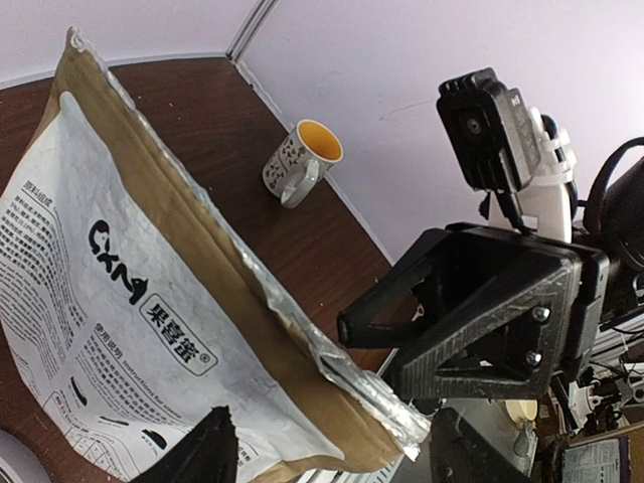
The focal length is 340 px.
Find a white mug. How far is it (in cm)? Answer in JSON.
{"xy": [289, 161], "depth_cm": 50.5}
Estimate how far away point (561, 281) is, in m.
0.111
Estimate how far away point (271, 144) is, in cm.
62.5
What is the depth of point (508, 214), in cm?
15.4
